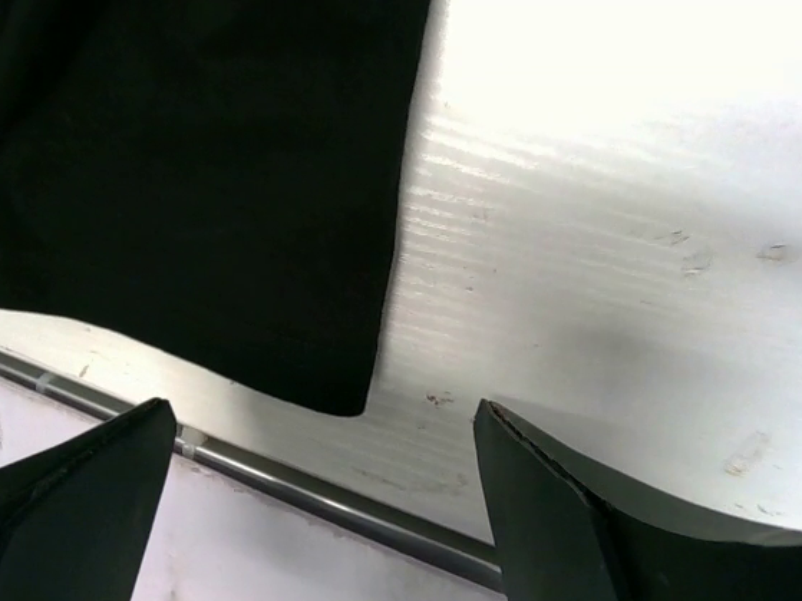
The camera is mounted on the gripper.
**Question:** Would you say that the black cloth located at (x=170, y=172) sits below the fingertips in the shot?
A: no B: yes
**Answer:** A

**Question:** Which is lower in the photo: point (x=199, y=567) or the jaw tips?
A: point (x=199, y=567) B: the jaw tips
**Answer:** A

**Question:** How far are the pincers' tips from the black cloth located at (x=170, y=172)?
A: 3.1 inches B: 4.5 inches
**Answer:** A

